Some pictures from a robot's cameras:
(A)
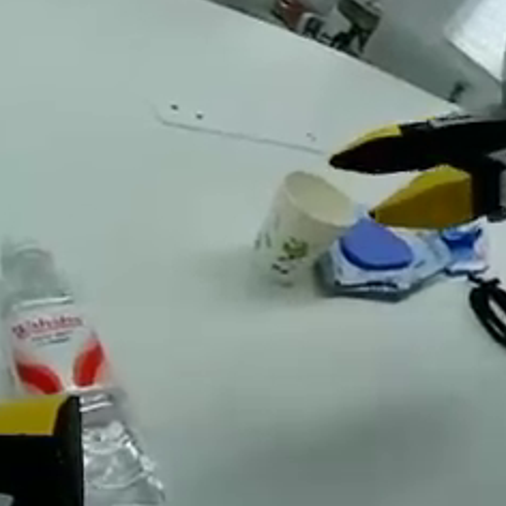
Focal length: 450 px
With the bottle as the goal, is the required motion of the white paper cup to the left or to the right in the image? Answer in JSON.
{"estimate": "left"}
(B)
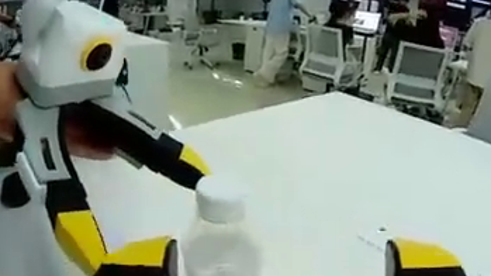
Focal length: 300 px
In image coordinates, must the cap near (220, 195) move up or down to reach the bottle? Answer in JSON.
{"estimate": "down"}
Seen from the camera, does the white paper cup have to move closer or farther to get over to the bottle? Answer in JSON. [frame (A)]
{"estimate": "closer"}
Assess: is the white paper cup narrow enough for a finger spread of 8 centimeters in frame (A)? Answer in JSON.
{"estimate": true}
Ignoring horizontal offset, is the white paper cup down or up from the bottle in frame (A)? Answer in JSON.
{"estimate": "up"}
